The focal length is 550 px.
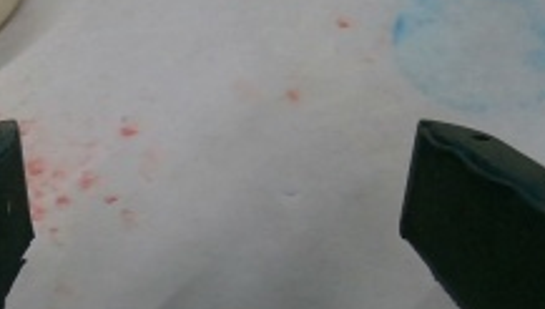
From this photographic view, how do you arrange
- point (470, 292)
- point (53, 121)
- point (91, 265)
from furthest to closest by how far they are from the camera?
1. point (53, 121)
2. point (91, 265)
3. point (470, 292)

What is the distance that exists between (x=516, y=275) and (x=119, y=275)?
0.08 meters

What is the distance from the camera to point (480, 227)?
9.1 cm

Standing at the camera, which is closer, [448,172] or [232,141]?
[448,172]

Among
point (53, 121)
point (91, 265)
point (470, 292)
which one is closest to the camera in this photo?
point (470, 292)

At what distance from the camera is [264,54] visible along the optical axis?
0.529 ft

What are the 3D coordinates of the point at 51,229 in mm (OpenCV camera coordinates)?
(-57, 19, 132)

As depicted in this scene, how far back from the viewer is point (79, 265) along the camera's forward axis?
0.13 metres

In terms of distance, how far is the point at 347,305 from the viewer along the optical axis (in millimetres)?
122

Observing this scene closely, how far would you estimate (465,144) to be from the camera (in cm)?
9.7

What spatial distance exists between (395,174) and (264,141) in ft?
0.11

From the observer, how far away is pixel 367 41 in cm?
16.2

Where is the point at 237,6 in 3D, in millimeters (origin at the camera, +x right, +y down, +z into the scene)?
(-12, -46, 173)

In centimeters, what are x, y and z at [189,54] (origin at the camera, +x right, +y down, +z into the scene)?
(-2.5, -3.0, 16.2)

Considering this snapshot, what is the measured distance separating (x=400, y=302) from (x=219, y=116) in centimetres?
6.6

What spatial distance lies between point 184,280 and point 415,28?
9.7cm

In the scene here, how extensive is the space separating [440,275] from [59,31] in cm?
13.4

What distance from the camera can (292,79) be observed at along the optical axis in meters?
0.16

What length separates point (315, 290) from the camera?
0.406ft

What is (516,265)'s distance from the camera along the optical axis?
3.32 inches

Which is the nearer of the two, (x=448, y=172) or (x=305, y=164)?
(x=448, y=172)

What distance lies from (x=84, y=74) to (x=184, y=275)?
0.07 m

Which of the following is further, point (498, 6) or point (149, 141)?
point (498, 6)
